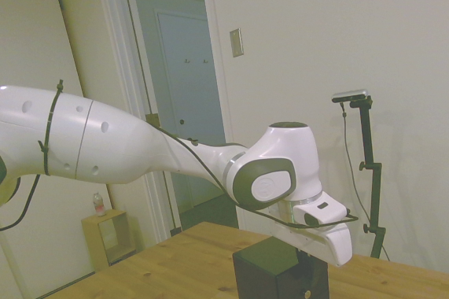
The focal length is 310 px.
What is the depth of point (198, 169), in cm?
56.7
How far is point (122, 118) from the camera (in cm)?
39.7
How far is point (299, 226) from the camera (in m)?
0.575
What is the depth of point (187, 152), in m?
0.546
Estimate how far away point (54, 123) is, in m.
0.356
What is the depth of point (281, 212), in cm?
58.0
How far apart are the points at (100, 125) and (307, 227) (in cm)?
36.5
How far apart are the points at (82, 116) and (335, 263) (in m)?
0.447
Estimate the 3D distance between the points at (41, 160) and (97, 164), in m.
0.060
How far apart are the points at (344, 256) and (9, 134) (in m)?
0.501
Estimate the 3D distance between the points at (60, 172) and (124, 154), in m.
0.081
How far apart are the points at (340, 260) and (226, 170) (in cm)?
24.8
